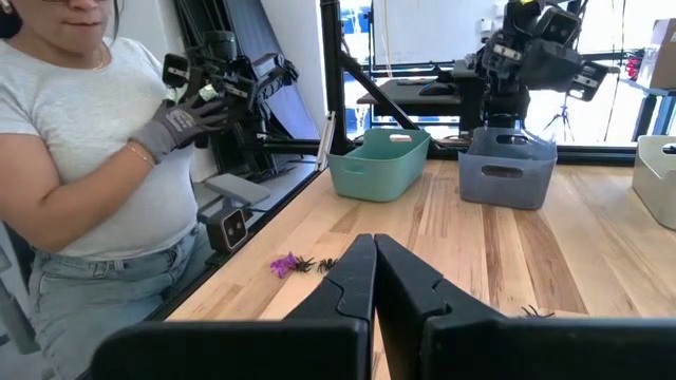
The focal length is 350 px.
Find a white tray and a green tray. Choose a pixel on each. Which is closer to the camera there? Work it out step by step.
White tray: at (653, 184), depth: about 47.3 cm
Green tray: at (374, 173), depth: about 54.5 cm
Depths: 47.3 < 54.5
Answer: white tray
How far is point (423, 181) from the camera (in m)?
0.65
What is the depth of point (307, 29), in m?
3.36
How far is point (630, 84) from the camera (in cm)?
216.5
